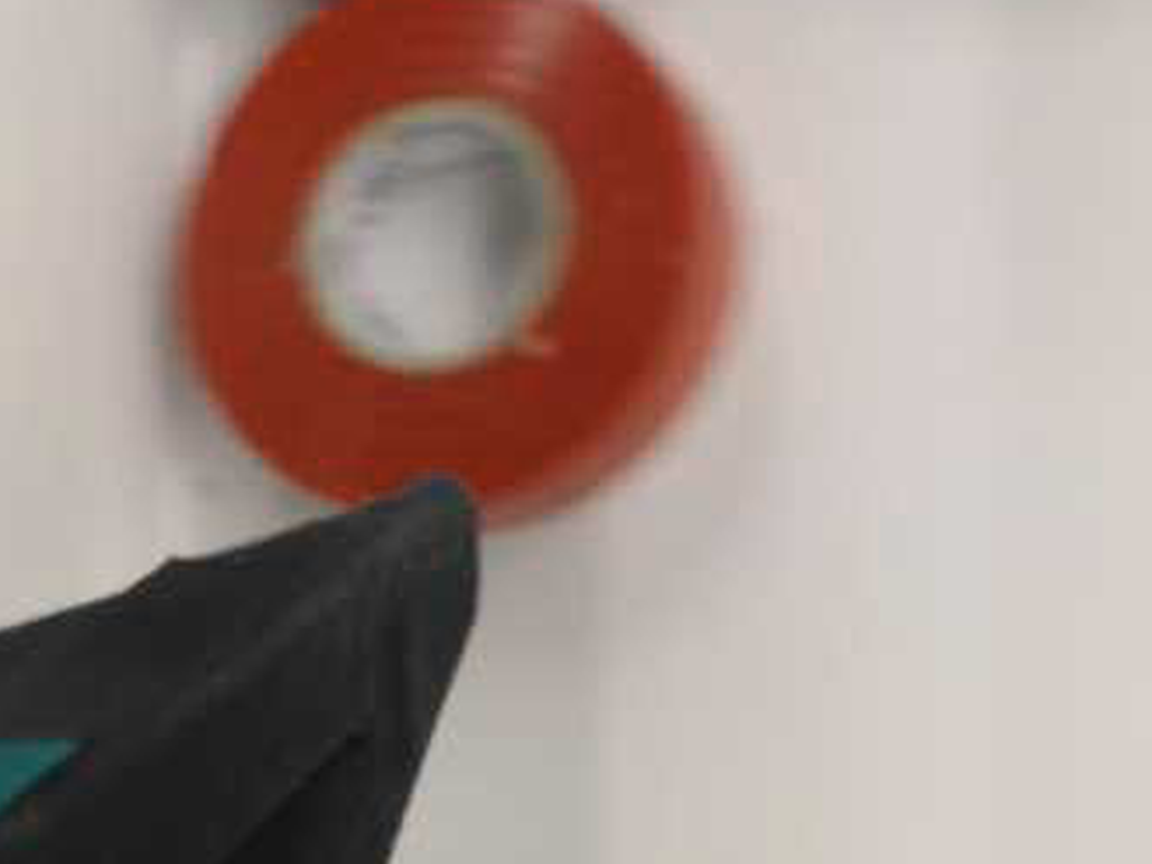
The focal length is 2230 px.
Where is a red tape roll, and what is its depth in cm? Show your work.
Pixel: (484, 47)
Endpoints: (259, 451), (645, 65)
Span in pixels = √((645 - 259)² + (451 - 65)²) = 546 px
Physical span ≈ 7.0 cm
Distance from the camera = focal length × physical span / span in pixels = 2230 × 7.0 / 546 = 28.6 cm
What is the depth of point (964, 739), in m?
0.284
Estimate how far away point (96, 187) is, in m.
0.302
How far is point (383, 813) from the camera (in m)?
0.148
